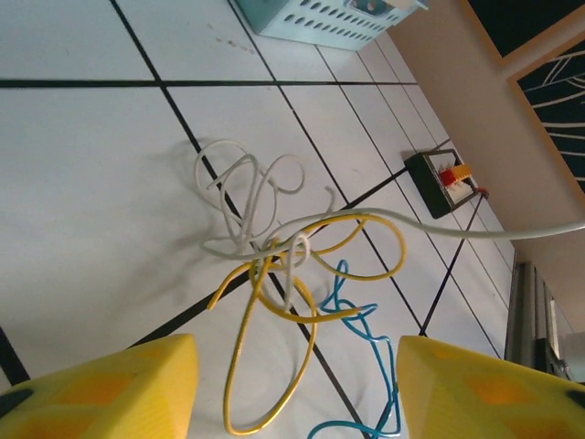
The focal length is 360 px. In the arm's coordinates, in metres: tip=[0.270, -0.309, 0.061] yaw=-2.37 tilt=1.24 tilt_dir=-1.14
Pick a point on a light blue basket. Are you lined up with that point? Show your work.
Light blue basket: at (334, 23)
Where the gripper would land, going straight down: (192, 385)
Offset right in the picture ~ 0.056 m
Offset up in the picture ~ 0.282 m
Picture right, in the arm's axes = (cos(yaw), sin(yaw)) = (cos(-2.37), sin(-2.37)) = (-0.717, -0.697)
Picture up, in the arm's axes = (-sin(yaw), cos(yaw)) = (0.697, -0.717)
Move = offset right * picture right + offset up * picture up = 0.056 * (-0.717, -0.697) + 0.282 * (0.697, -0.717) = (0.156, -0.241) m
Goal = tip + move = (0.270, -0.309) + (0.156, -0.241) = (0.426, -0.550) m
Length of the move = sqrt(0.156**2 + (-0.241)**2) = 0.287 m
Lined up (within 0.02 m)? 0.287 >= 0.02, so no
